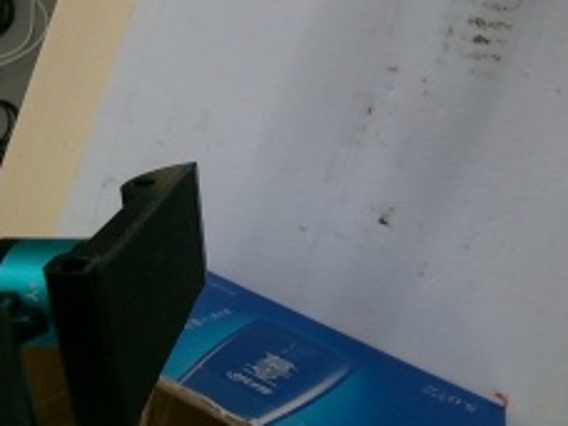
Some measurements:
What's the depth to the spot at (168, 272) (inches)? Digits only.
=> 3.8
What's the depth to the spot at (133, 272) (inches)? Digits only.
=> 3.3
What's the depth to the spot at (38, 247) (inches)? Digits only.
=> 3.4
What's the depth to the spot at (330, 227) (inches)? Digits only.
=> 14.7
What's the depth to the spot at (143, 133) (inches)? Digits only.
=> 16.8
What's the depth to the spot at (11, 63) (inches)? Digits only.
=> 53.5
